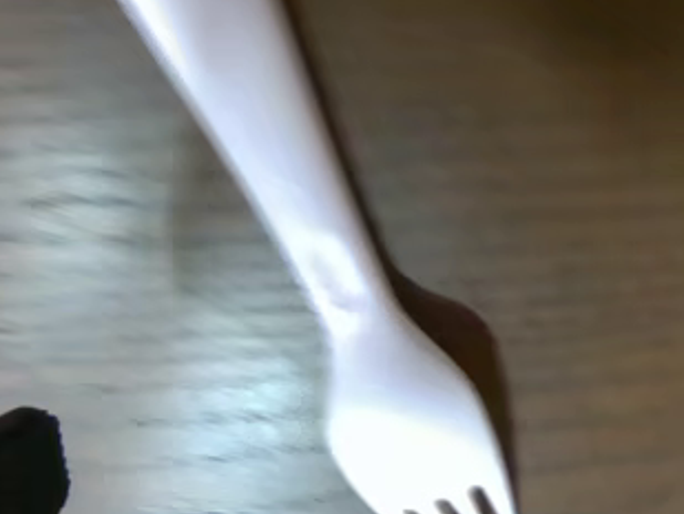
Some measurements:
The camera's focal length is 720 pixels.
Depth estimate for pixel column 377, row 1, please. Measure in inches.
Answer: 3.9
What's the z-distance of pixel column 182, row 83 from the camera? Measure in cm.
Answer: 10.2
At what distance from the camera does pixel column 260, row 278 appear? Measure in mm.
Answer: 119
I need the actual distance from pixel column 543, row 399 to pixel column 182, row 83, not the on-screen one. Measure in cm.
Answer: 8.1
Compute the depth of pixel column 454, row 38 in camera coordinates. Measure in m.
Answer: 0.100
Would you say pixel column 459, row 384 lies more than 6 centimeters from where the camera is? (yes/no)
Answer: yes
